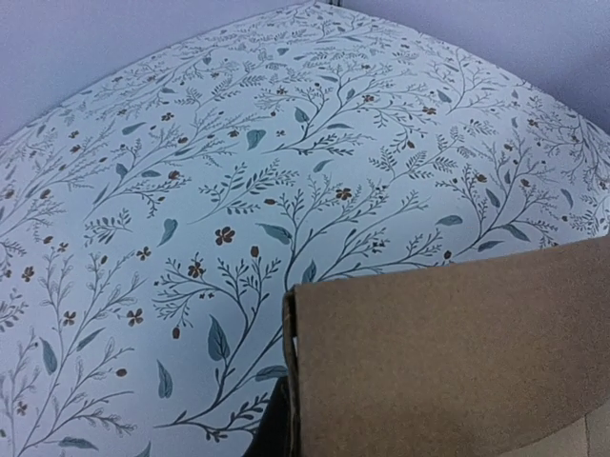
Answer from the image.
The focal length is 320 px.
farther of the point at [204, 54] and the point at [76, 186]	The point at [204, 54].
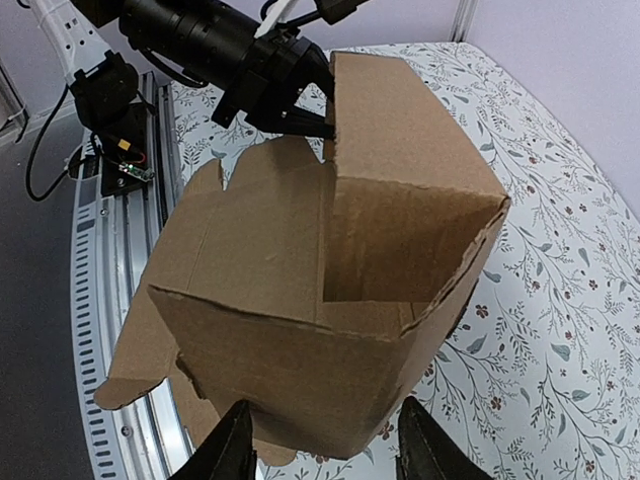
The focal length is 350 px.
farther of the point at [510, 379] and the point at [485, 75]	The point at [485, 75].
